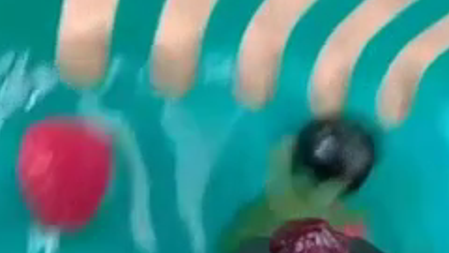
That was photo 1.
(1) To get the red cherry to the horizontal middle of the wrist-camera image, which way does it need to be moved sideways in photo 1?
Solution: right
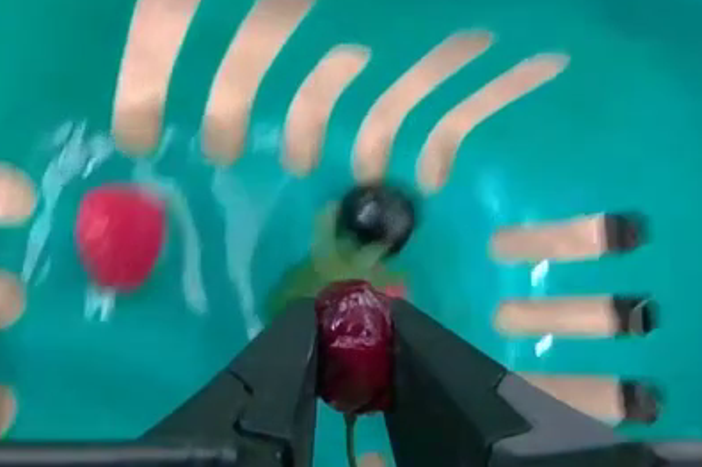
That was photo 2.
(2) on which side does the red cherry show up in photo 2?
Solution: left
